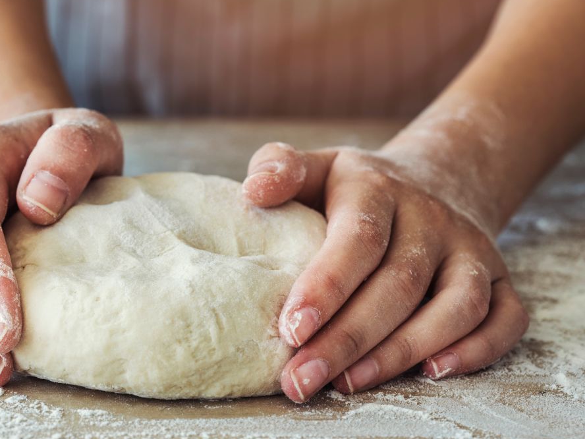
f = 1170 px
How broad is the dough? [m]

My estimate is 0.145 meters.

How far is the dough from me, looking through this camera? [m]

Roughly 0.593 meters from the viewpoint.

